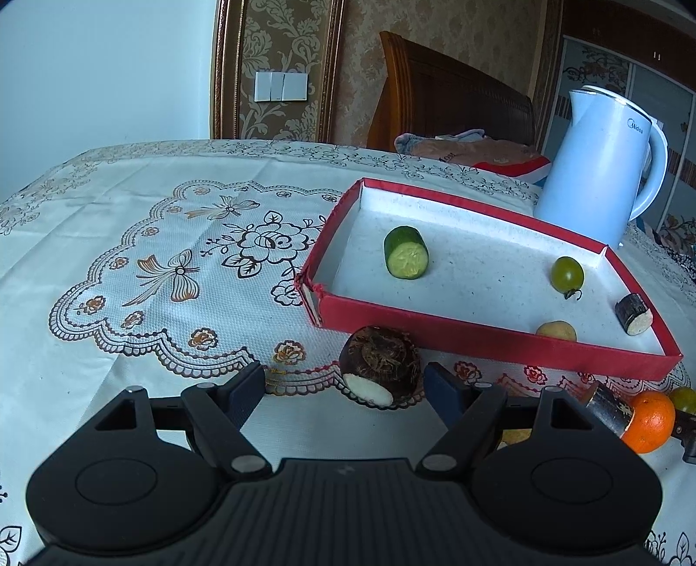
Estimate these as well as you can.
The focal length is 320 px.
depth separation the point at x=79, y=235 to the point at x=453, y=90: 98.0 cm
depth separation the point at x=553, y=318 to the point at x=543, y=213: 17.1 cm
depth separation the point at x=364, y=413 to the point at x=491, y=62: 130.7 cm
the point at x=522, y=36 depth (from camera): 153.4 cm
